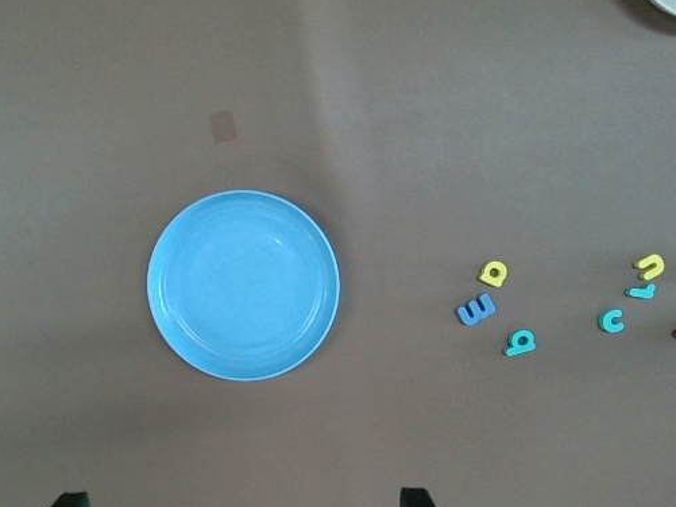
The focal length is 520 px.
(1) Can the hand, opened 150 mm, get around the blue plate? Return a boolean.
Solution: False
